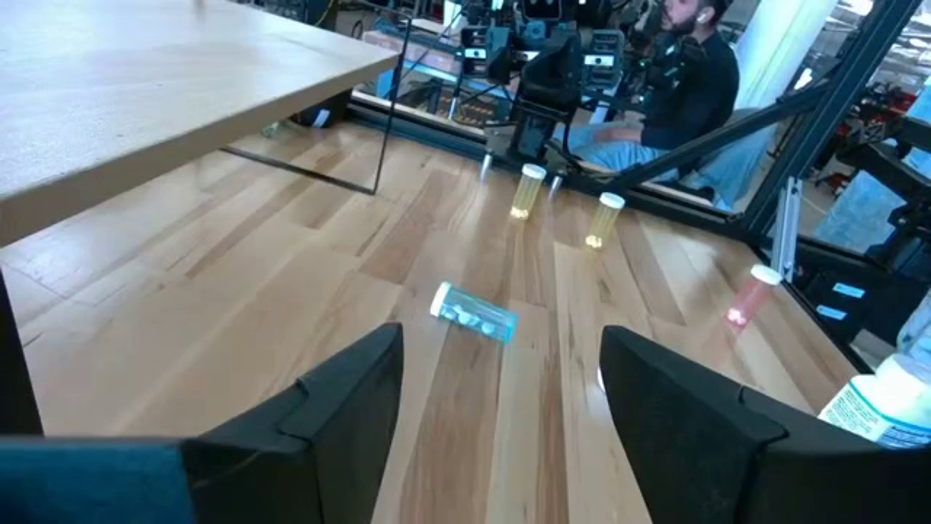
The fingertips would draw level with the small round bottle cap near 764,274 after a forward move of 0.331 m.
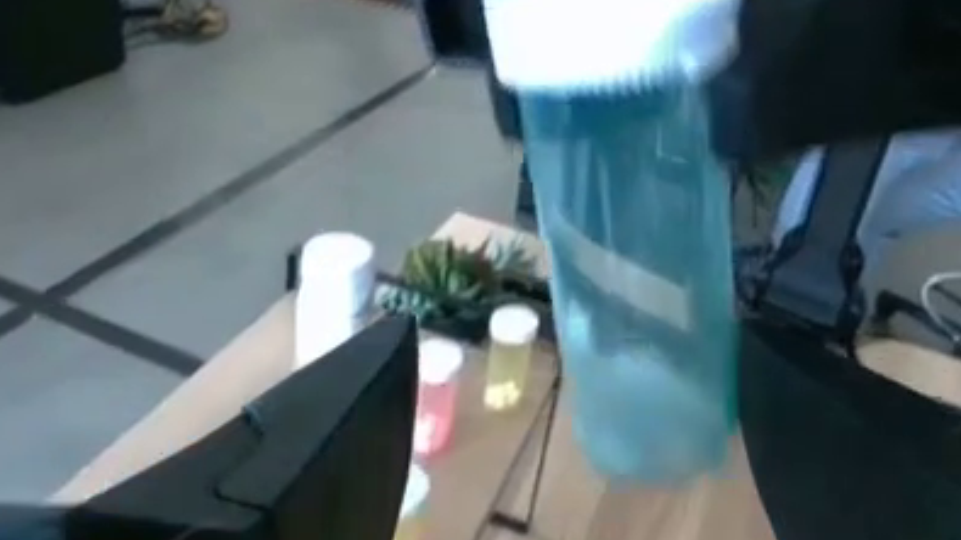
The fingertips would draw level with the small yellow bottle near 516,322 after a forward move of 0.313 m.
